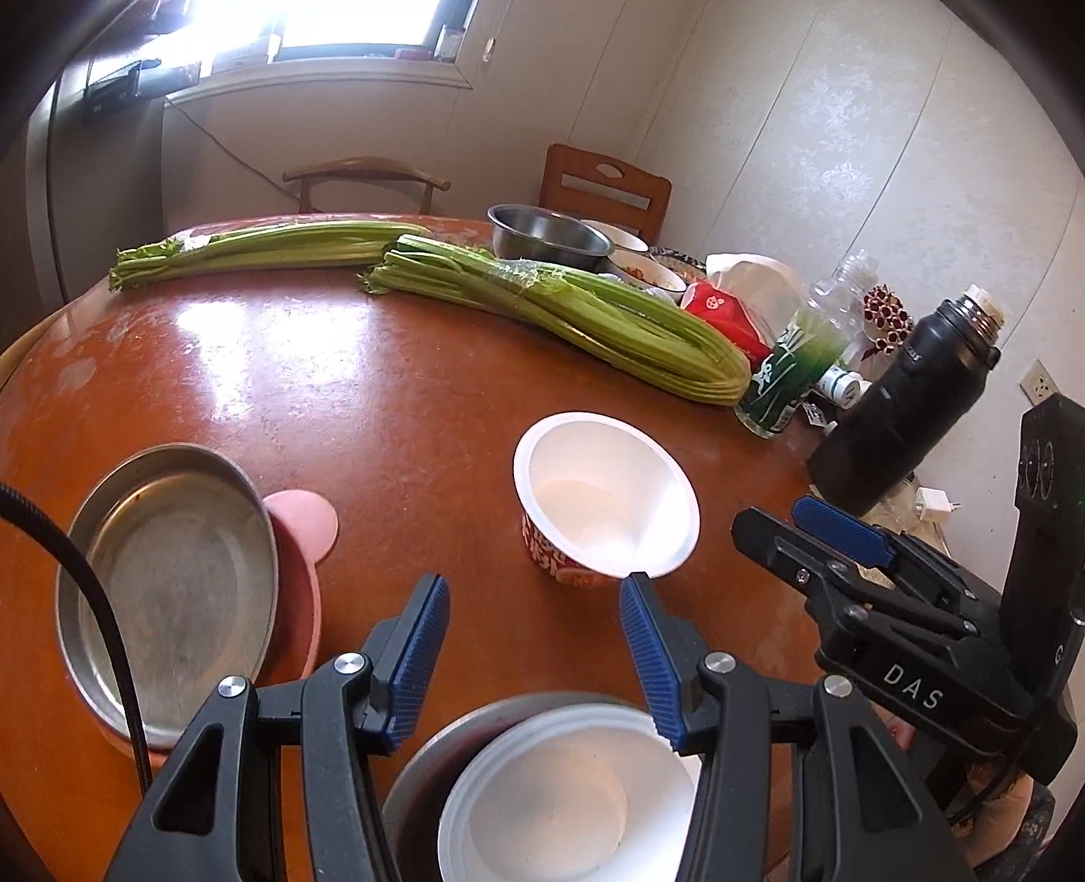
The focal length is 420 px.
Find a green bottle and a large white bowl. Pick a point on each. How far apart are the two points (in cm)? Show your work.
Green bottle: pixel (826, 323), depth: about 30.4 cm
Large white bowl: pixel (604, 494), depth: about 27.5 cm
Difference in the image plane: about 27.5 cm
Depth difference = 30.4 - 27.5 = 2.9 cm
Straight-line distance = sqrt(difference in the image plane^2 + depth difference^2) = sqrt(27.5^2 + 2.9^2) = 27.7 cm
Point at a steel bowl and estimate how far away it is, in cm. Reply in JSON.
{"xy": [540, 224], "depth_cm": 48.9}
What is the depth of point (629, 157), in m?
1.114
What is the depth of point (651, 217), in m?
1.076
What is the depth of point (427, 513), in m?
0.238
